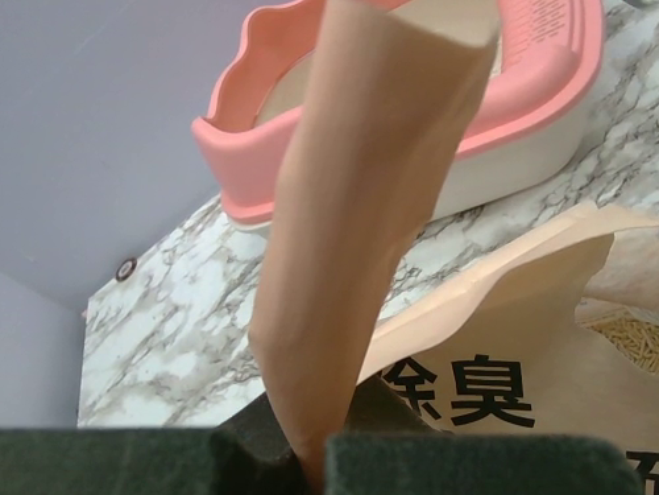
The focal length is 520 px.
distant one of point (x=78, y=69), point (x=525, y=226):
Point (x=78, y=69).
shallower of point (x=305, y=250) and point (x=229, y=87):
Point (x=305, y=250).
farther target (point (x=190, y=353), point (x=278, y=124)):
Point (x=190, y=353).
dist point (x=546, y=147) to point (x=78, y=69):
53.3 centimeters.
